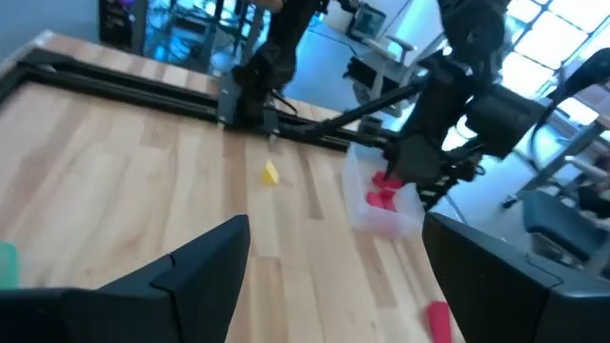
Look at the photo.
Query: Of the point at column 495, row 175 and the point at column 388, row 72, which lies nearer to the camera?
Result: point at column 388, row 72
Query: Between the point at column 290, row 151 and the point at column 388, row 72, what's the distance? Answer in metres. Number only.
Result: 1.80
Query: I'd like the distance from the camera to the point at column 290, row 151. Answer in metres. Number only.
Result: 0.65
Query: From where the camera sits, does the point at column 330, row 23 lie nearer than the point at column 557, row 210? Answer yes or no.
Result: no
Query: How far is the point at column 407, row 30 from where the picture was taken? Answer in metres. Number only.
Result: 4.08
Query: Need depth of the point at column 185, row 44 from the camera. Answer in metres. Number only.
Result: 2.38
